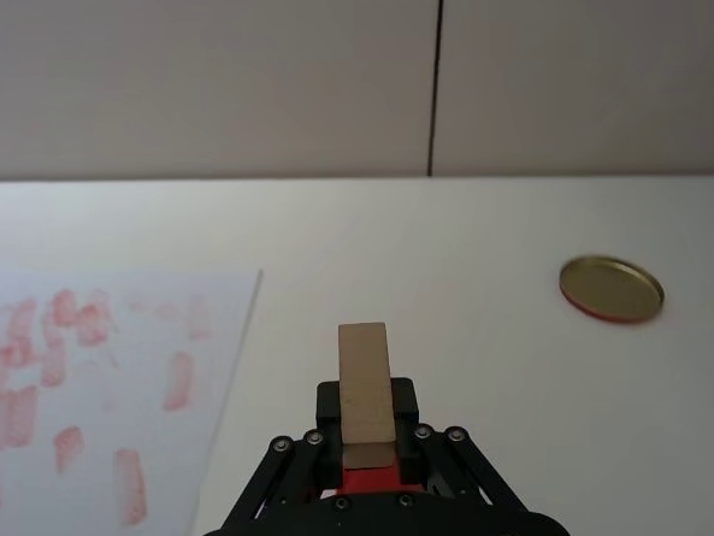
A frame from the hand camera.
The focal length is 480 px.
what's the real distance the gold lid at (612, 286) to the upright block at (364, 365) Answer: Roughly 23.5cm.
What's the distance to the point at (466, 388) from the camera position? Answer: About 27.5cm from the camera.
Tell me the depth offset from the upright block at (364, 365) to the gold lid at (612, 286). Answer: The gold lid at (612, 286) sits 15.8cm further back.
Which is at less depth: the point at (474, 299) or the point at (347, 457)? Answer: Pretty sure it's the point at (347, 457).
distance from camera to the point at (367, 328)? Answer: The point at (367, 328) sits about 17.4cm away.
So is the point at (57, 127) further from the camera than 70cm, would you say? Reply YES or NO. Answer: NO
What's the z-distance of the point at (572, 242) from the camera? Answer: About 36.2cm.
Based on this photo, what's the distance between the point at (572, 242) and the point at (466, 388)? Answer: 16.1cm
